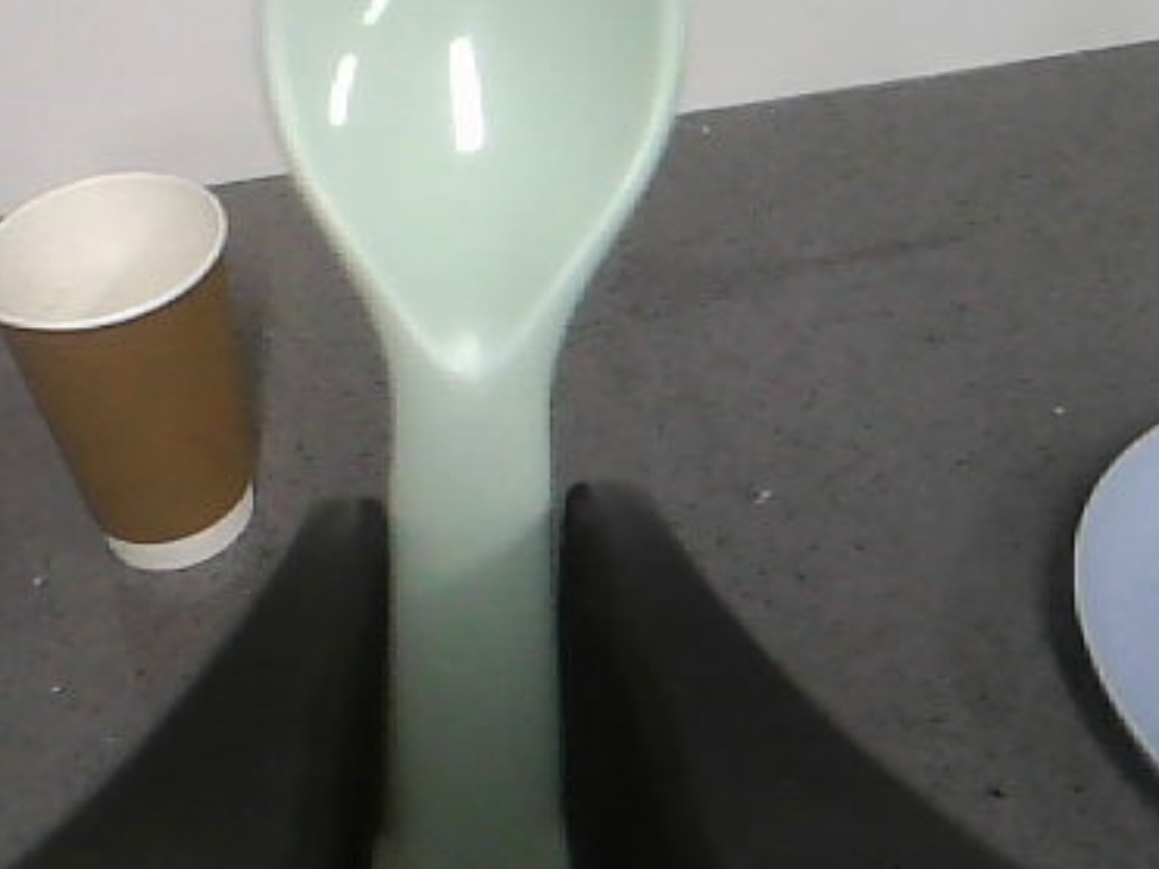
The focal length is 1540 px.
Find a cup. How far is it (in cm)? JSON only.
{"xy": [129, 373], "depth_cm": 51.0}
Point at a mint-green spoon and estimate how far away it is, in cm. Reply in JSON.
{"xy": [473, 89], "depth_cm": 12.8}
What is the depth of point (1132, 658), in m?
0.476
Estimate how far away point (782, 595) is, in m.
0.536
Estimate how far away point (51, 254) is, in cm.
56.4
